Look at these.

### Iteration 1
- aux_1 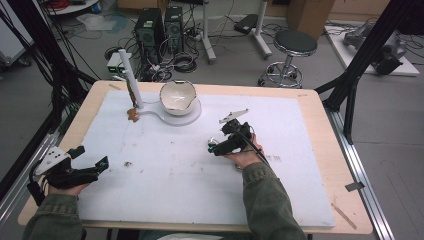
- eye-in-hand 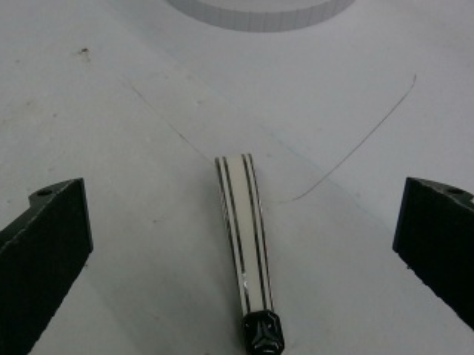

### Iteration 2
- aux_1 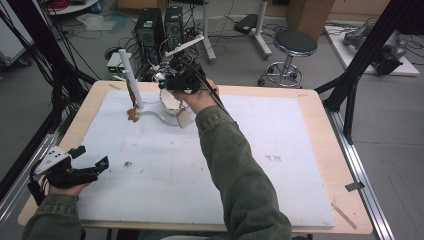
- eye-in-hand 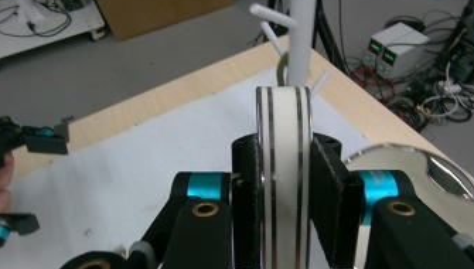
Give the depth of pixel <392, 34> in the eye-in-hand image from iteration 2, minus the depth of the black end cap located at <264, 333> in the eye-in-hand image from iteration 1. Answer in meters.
1.233 meters

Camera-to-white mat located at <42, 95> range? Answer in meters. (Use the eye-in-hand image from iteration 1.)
0.186 meters

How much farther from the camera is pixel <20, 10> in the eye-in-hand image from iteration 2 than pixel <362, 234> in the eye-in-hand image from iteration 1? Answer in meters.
1.637 meters

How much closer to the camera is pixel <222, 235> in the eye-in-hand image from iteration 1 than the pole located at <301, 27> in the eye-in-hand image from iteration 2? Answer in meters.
0.096 meters

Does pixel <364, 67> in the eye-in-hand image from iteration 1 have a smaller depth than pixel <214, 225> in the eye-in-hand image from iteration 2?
nope

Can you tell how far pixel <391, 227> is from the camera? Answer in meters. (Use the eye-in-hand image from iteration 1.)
0.165 meters

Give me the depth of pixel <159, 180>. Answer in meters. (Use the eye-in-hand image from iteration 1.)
0.168 meters

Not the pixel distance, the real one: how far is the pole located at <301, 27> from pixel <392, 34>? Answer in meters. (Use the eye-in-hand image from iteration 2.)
1.336 meters

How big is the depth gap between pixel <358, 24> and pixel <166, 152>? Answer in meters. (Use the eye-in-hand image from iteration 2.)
1.299 meters

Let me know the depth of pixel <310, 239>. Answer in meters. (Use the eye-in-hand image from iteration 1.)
0.159 meters

